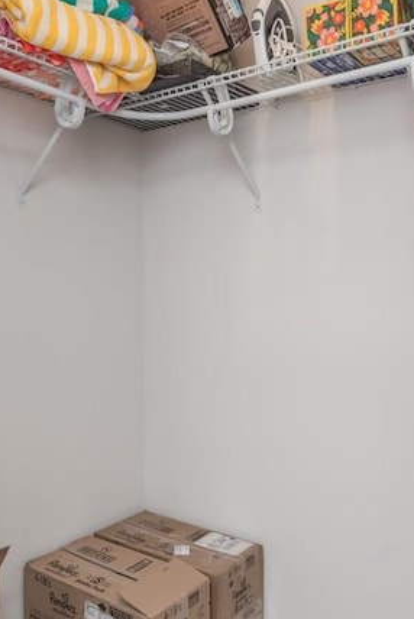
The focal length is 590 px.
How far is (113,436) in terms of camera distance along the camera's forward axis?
2.11 m

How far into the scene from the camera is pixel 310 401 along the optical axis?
1.84m

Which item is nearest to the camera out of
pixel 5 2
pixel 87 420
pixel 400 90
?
pixel 5 2

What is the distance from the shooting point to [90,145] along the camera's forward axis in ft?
6.60

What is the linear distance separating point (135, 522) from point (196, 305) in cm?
81

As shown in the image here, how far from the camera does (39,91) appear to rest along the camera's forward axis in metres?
1.59

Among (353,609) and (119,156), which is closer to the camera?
(353,609)

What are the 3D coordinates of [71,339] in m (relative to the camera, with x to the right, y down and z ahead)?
(-0.45, 0.10, 1.96)

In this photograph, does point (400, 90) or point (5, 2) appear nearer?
point (5, 2)

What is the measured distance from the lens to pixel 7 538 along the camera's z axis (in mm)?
1765

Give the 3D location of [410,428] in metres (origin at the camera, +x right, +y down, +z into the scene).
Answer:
(0.57, 0.34, 1.65)

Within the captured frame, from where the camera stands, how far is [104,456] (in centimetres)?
207

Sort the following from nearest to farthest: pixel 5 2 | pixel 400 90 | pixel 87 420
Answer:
1. pixel 5 2
2. pixel 400 90
3. pixel 87 420

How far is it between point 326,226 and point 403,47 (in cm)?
54

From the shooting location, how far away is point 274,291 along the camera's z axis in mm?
1909

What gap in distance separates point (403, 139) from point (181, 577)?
1396mm

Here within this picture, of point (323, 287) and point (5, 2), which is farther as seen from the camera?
point (323, 287)

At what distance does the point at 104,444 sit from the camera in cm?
207

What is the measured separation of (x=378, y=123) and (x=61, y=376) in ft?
4.07

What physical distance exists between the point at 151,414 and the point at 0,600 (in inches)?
31.0

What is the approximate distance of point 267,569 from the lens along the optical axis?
194 centimetres

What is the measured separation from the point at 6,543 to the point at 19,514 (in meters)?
0.09

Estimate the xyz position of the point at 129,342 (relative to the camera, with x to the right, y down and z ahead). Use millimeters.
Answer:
(-286, 123, 2182)
